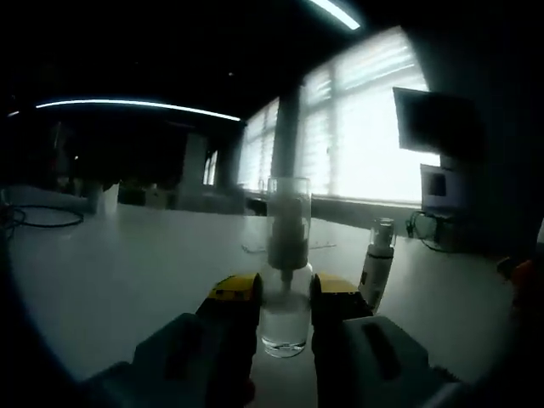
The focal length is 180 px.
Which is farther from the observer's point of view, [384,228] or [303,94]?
[303,94]

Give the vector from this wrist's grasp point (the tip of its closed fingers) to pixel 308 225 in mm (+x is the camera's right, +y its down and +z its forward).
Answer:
(20, -35, -29)

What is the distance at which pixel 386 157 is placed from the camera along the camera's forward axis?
4.224 feet

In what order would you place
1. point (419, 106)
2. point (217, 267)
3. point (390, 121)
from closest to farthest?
1. point (217, 267)
2. point (419, 106)
3. point (390, 121)

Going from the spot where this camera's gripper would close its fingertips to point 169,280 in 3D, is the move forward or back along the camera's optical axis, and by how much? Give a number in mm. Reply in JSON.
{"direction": "forward", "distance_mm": 79}

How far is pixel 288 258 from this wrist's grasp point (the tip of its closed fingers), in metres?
0.040

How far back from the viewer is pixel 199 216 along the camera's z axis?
32.94 inches

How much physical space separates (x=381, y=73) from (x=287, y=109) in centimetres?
170.3

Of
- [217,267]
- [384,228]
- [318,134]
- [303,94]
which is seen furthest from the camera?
[303,94]

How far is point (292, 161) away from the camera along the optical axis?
8.109ft

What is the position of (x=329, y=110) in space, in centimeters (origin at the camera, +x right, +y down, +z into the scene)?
(62.6, -102.9, 190.3)

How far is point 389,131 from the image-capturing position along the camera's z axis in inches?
49.11

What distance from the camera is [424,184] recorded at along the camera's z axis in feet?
2.270

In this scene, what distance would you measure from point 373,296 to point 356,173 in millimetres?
1571

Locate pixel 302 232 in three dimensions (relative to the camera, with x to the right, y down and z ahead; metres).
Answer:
(0.013, 0.018, 0.091)

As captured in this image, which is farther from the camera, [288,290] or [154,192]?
[154,192]

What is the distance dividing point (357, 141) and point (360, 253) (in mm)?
1419

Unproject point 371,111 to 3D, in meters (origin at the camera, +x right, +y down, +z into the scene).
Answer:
(0.901, -0.805, 1.400)

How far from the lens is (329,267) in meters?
0.341

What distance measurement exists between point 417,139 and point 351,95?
48.60 inches

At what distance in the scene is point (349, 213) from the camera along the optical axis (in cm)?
157.0

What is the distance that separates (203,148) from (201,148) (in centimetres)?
7.8

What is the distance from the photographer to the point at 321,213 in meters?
1.884

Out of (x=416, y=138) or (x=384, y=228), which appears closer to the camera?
(x=384, y=228)

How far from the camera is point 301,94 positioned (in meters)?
2.406

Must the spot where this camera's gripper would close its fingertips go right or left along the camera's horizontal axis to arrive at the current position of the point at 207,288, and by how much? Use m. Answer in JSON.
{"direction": "left", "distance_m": 0.090}

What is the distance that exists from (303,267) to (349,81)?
2.182 metres
